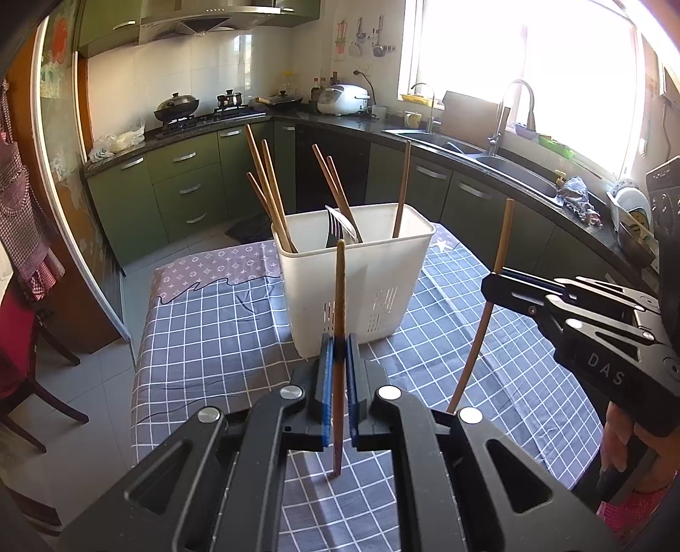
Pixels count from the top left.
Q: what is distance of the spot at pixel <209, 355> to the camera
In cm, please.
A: 29.2 cm
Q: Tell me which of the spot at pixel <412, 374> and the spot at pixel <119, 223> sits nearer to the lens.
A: the spot at pixel <412, 374>
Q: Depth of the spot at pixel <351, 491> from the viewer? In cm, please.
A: 18.7 cm
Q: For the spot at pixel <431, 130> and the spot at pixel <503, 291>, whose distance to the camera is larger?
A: the spot at pixel <431, 130>
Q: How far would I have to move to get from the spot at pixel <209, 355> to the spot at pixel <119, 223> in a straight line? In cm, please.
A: 153.6 cm
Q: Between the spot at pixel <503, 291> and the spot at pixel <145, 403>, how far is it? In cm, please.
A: 37.4 cm
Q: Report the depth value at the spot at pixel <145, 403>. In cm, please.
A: 22.6 cm
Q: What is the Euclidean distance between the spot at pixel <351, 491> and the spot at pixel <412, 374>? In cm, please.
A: 15.6 cm
